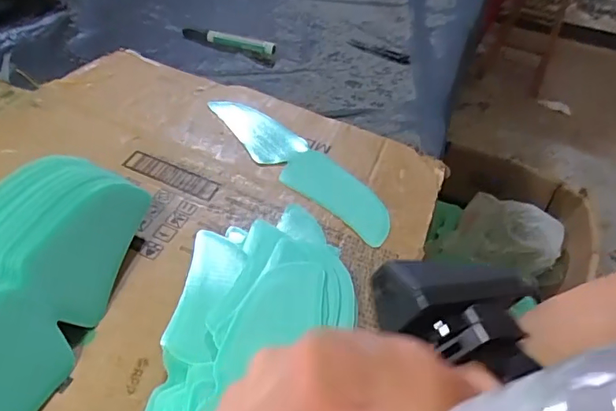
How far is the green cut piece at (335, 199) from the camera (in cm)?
44.7
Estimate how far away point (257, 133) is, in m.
0.508
